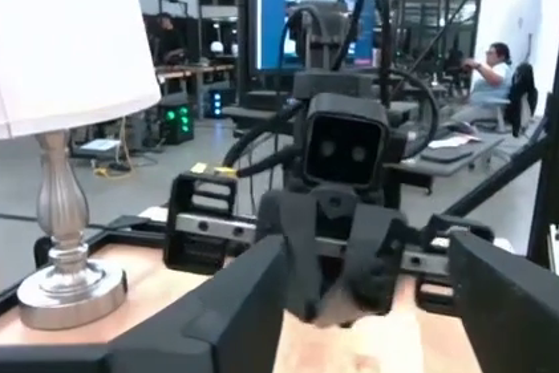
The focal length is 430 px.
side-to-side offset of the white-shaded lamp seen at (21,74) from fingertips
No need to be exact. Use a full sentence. To be in line with the white-shaded lamp seen at (21,74), the fingertips should slide 0.29 m left.
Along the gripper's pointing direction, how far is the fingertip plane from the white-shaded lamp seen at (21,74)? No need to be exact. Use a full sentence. Moving straight along its axis, the tool tip reaches the level of the white-shaded lamp seen at (21,74) after 0.31 m.
